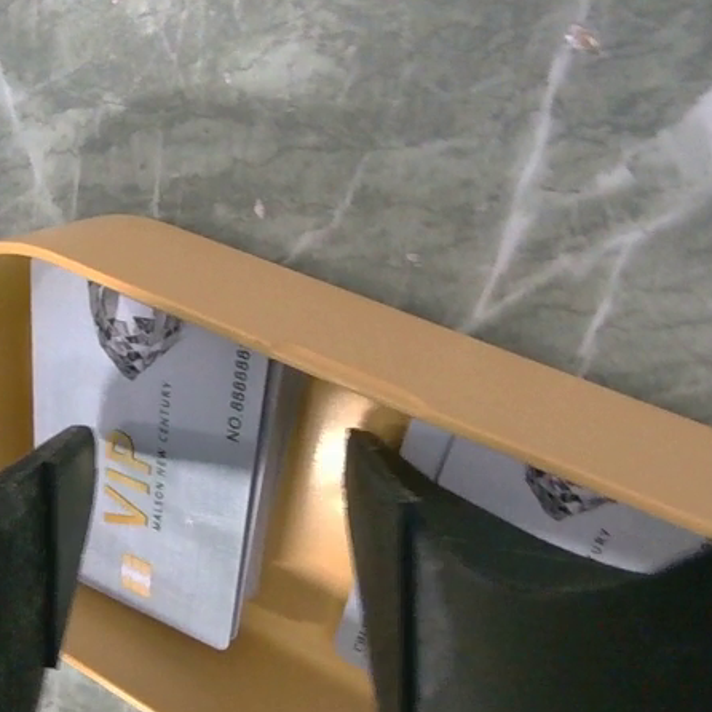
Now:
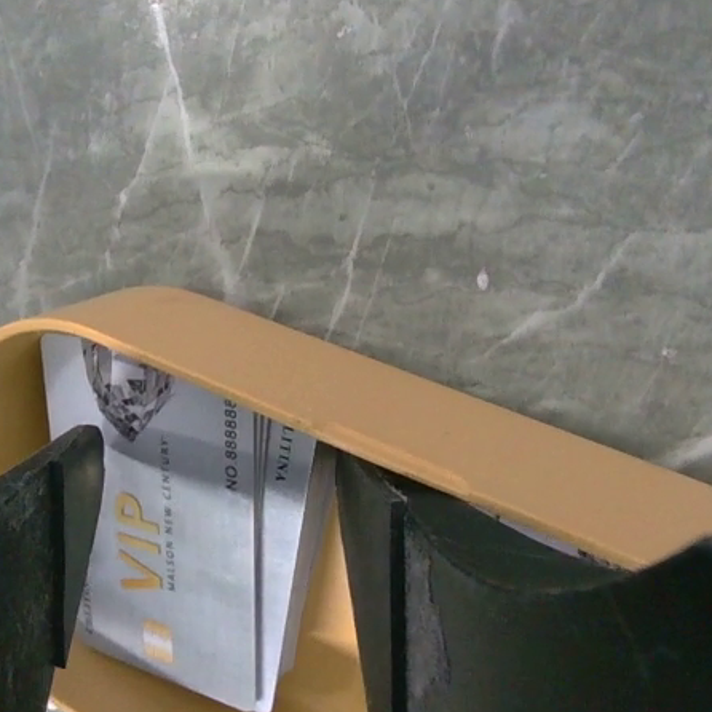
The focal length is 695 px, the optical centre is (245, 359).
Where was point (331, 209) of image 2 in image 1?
[133, 160]
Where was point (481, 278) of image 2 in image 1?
[258, 208]
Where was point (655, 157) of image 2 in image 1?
[372, 83]
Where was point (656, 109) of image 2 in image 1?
[366, 40]
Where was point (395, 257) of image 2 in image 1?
[188, 197]
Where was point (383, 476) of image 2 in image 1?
on the gripper
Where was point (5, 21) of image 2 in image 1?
out of view
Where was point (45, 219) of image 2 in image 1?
out of view
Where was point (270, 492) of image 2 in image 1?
moved
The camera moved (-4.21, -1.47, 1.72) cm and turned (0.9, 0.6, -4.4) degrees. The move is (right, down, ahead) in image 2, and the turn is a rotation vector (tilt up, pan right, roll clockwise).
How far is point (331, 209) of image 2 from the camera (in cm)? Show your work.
Same point in image 1: (133, 160)
Lens distortion: small
Corrected for the turn = (133, 160) rotated by (-0.9, -0.6, 4.4) degrees = (141, 163)
Parallax in x = 141 - 331 = -190 px
Pixels from centre = 141 - 245 = -104 px
Depth = (focal length * move right - pixels from centre * move ahead) / parallax = (695 * (-4.21) - (-104) * 1.72) / (-190) = (-2925.95 - (-178.88)) / (-190) = -2747.07 / (-190) = 14.5 cm
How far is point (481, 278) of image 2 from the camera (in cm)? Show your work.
Same point in image 1: (258, 208)
Lens distortion: small
Corrected for the turn = (258, 208) rotated by (-0.9, -0.6, 4.4) degrees = (262, 221)
Parallax in x = 262 - 481 = -219 px
Pixels from centre = 262 - 245 = 17 px
Depth = (focal length * move right - pixels from centre * move ahead) / parallax = (695 * (-4.21) - 17 * 1.72) / (-219) = (-2925.95 - 29.24) / (-219) = -2955.19 / (-219) = 13.5 cm
